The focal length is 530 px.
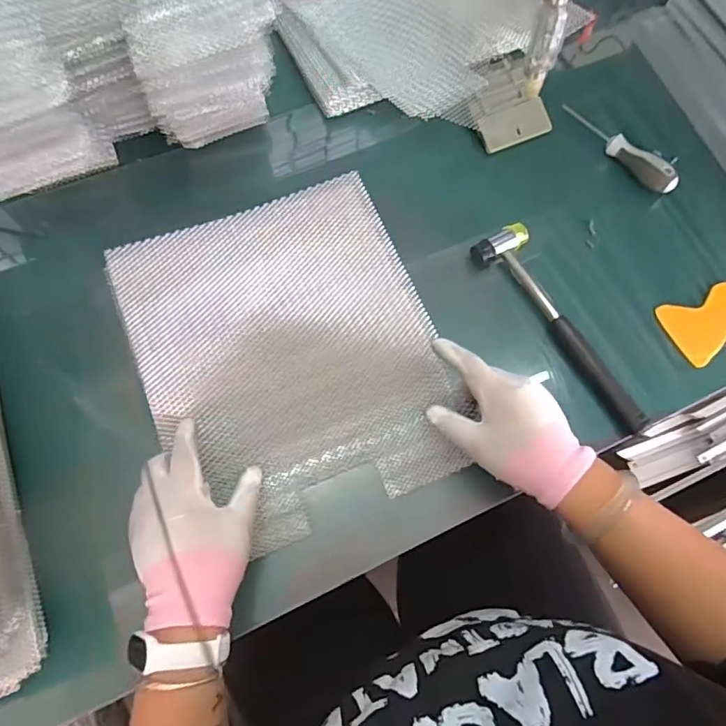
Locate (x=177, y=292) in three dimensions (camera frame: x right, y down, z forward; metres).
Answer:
(-0.182, -0.070, 0.519)

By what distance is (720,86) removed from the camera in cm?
59.4

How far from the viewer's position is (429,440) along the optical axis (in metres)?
0.49

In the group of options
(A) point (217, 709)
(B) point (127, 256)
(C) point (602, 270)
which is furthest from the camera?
(C) point (602, 270)

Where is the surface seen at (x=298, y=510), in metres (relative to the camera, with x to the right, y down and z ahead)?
(-0.058, 0.133, 0.476)

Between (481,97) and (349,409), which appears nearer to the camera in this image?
(349,409)

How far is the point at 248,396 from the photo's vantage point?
1.658 feet

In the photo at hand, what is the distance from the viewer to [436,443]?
1.591 feet

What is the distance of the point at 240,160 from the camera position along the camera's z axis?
704 mm

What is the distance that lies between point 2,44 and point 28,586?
419mm

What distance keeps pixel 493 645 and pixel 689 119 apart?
25.66 inches

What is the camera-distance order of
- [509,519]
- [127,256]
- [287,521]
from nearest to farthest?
[287,521], [127,256], [509,519]

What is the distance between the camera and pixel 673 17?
2.023 ft

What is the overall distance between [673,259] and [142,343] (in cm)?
68.5

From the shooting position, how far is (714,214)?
2.124 feet

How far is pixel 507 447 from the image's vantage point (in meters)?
0.44

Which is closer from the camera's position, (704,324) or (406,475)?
(406,475)

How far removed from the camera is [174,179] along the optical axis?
2.418 ft

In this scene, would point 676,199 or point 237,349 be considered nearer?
point 237,349

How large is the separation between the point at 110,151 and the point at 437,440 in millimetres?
463

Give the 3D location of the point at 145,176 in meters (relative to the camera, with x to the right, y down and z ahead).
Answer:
(-0.299, -0.256, 0.725)

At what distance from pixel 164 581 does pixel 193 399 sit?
6.28 inches

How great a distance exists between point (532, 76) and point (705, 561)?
0.36 metres
